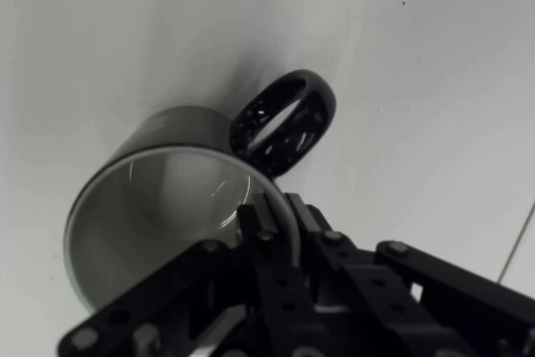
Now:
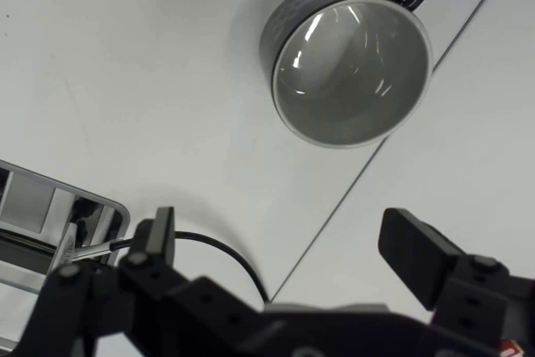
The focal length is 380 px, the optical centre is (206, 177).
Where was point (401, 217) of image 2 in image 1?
on the gripper
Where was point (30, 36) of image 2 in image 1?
[27, 240]
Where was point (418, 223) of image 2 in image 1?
on the gripper
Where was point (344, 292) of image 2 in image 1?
out of view
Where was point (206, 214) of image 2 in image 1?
out of view
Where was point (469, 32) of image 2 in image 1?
out of view
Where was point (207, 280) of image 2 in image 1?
on the gripper
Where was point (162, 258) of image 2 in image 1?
on the gripper
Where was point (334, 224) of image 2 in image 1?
out of view
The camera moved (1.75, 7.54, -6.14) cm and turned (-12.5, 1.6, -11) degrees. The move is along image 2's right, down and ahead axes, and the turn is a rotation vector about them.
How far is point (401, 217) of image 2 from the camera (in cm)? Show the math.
Match in image 1: it moves with the camera, so can't triangulate
Estimated depth ≈ 14.8 cm
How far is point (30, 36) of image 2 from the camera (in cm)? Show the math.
Match in image 1: (27, 240)
Lens distortion: small
Without the rotation = (27, 240) rotated by (12.5, -1.6, 11) degrees = (13, 121)
Disparity in y = 121 - 36 = 85 px
Pixels from centre = 121 - 177 = -56 px
Depth = (focal length · move down - pixels from centre · move ahead) / disparity = (380 · 7.54 - (-56) · (-6.14)) / 85 = (2865.2 - 343.84) / 85 = 2521.36 / 85 = 29.7 cm
